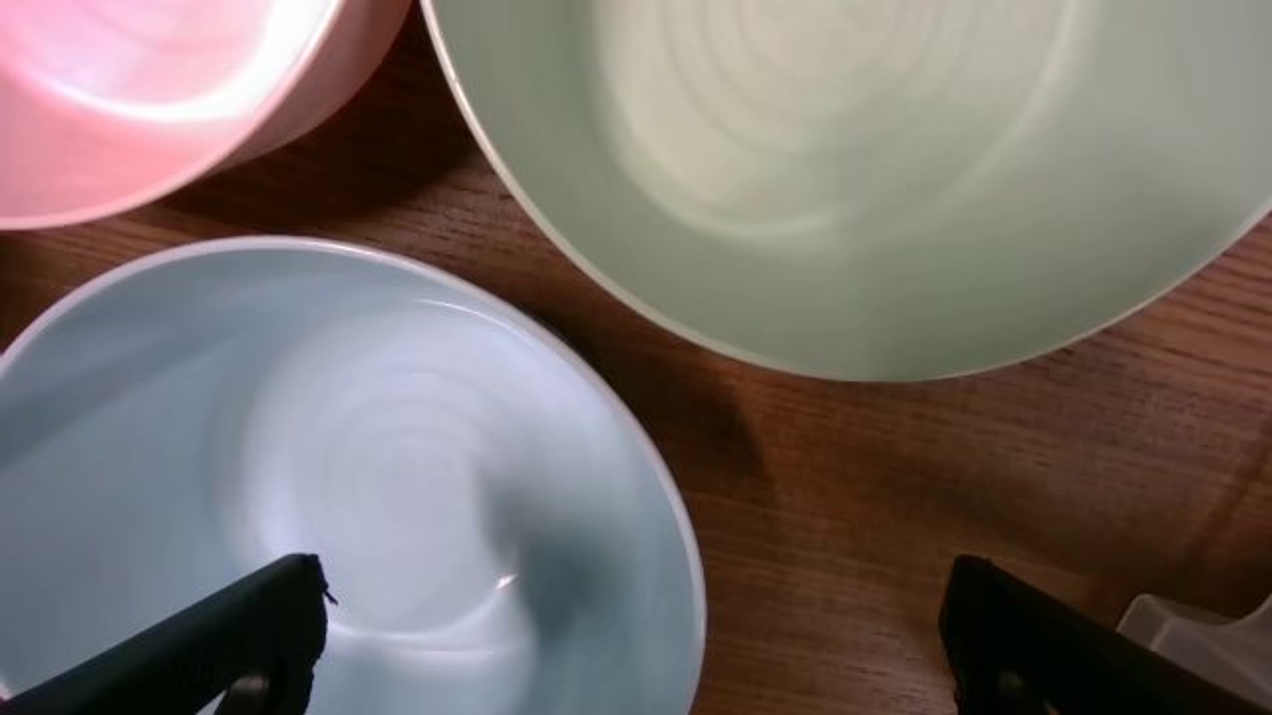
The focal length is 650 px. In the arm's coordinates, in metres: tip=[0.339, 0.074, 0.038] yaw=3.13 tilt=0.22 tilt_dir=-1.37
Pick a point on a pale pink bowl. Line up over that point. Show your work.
Pale pink bowl: pixel (156, 88)
Where the gripper would land: (637, 523)
Offset right in the picture: about -0.097 m
Offset up in the picture: about 0.077 m
Picture right, in the arm's axes = (cos(yaw), sin(yaw)) = (cos(3.13), sin(3.13)) = (-1.000, 0.012)
Picture up, in the arm's axes = (-sin(yaw), cos(yaw)) = (-0.012, -1.000)
Move = offset right * picture right + offset up * picture up = -0.097 * (-1.000, 0.012) + 0.077 * (-0.012, -1.000) = (0.096, -0.078) m
Goal = tip + move = (0.339, 0.074) + (0.096, -0.078) = (0.435, -0.004) m
Length of the move = sqrt(0.096^2 + (-0.078)^2) = 0.124 m
Lined up before the move (within 0.02 m)? 0.124 >= 0.02, so no
